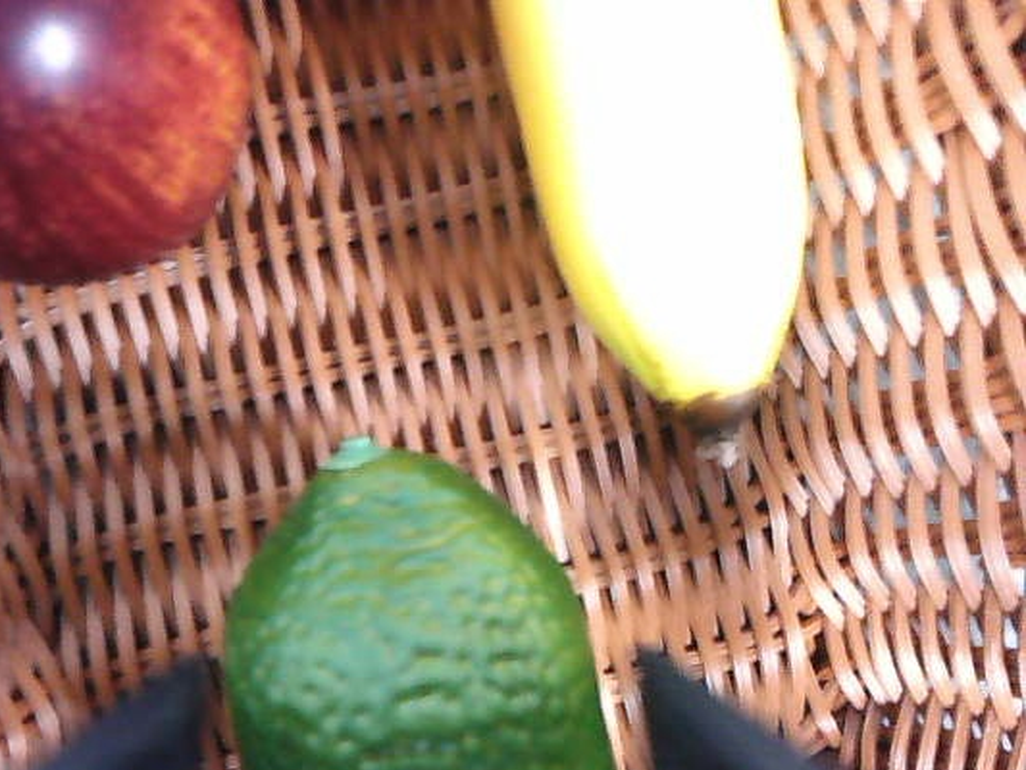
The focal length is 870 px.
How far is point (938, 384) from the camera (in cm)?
12.8
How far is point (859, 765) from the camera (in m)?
0.154
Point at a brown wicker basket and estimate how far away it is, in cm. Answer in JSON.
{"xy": [45, 476], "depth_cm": 15.5}
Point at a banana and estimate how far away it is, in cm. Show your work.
Position in the image: (655, 104)
Edges: (552, 246), (804, 184)
Apparent size = sqrt((804 - 552)^2 + (246 - 184)^2) = 260 px
Real size: about 3.6 cm
Depth = focal length * real size / apparent size = 870 * 3.6 / 260 = 12.0 cm
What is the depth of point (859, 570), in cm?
14.7
